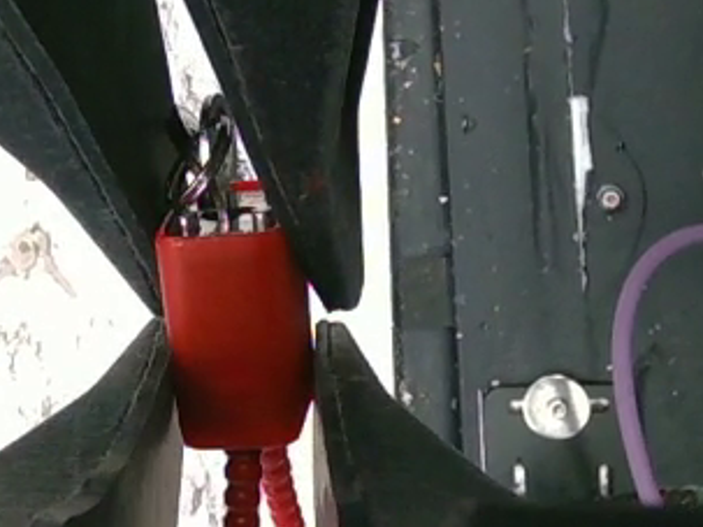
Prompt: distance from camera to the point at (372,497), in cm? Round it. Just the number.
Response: 8

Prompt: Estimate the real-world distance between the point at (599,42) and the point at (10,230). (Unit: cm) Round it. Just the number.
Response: 31

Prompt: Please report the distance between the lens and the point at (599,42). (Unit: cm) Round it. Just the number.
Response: 43

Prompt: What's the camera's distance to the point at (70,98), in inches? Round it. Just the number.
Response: 4

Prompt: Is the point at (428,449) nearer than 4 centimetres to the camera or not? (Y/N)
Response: N

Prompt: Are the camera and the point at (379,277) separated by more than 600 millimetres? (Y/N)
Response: N

